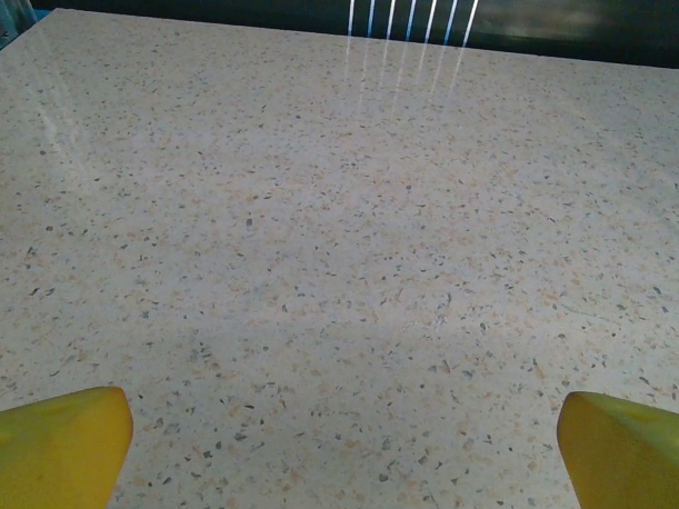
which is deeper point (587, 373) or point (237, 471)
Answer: Point (587, 373).
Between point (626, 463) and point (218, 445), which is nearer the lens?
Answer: Point (626, 463).
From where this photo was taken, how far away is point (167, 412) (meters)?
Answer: 0.160 m.
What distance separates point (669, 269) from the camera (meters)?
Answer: 0.229 m.
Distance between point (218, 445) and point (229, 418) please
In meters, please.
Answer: 0.010 m.
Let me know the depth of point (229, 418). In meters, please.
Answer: 0.161 m.
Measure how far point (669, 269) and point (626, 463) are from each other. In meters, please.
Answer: 0.203 m.
